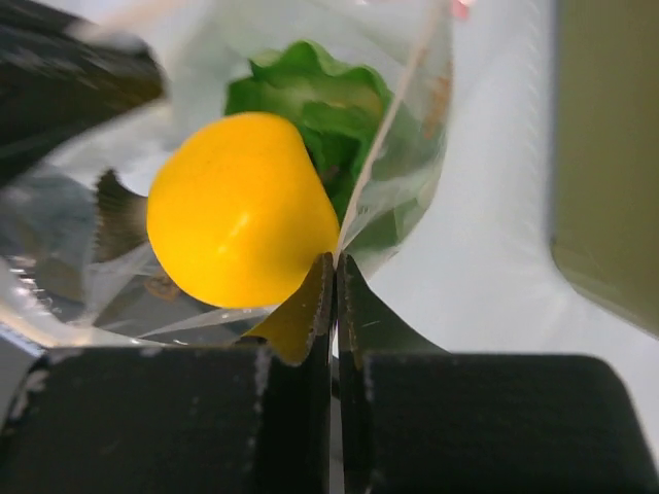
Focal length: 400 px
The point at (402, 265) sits 38 centimeters from the camera.
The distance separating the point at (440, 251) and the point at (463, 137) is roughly 11 centimeters.
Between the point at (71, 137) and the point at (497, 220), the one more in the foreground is the point at (71, 137).
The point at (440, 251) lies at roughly 38 centimeters from the camera.
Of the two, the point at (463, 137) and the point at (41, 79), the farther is the point at (463, 137).
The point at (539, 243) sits 38 centimeters from the camera.
